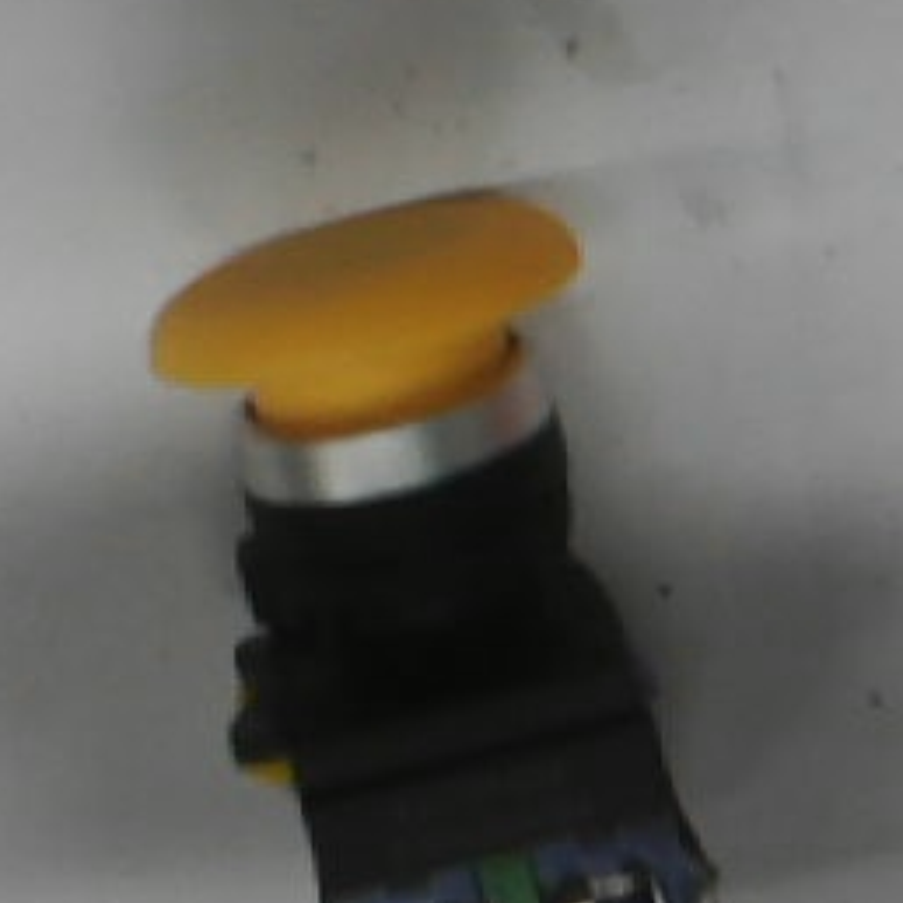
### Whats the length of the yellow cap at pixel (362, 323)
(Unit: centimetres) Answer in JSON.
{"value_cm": 3.5}

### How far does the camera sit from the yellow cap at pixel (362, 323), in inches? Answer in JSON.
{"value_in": 5.2}

